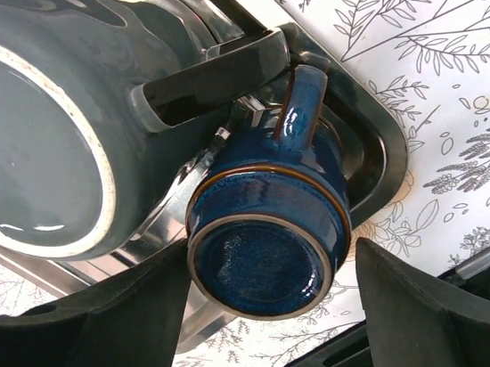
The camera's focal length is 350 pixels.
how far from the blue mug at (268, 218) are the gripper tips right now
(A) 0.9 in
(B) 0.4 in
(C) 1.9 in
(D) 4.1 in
(C) 1.9 in
